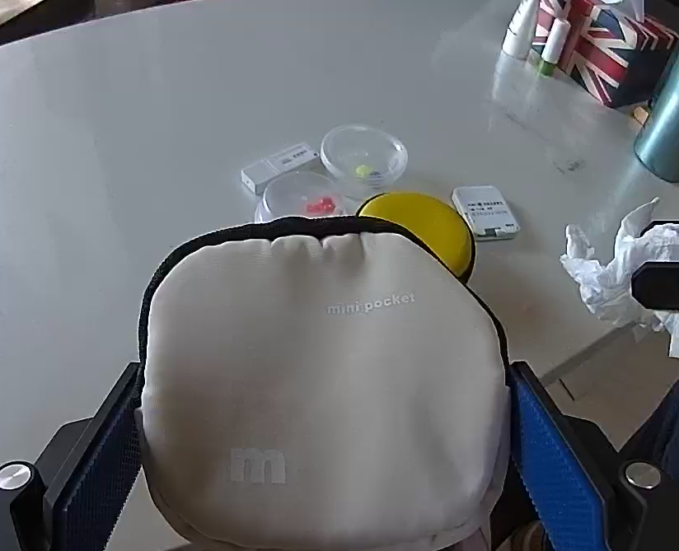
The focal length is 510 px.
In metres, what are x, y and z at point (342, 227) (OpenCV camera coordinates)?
(0.001, -0.012, 0.123)

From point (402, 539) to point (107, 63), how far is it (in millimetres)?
481

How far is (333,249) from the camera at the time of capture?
4.66 inches

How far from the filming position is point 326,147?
0.341 m

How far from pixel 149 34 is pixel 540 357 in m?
0.474

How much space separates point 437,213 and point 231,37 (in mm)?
312

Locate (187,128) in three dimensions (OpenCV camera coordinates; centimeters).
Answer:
(-11.9, -11.5, 37.3)

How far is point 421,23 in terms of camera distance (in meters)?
0.539

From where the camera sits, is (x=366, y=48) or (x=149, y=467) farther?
(x=366, y=48)

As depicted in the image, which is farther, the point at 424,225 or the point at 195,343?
the point at 424,225

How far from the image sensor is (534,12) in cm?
46.3

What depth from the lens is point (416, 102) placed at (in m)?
0.430

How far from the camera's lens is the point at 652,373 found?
32.17 inches

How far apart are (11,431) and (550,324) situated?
321 mm

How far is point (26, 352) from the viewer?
0.807ft

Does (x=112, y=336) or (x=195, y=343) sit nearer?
(x=195, y=343)

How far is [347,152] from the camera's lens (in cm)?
34.8

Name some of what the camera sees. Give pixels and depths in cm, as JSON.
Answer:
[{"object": "tissue", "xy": [620, 269], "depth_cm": 15.8}]
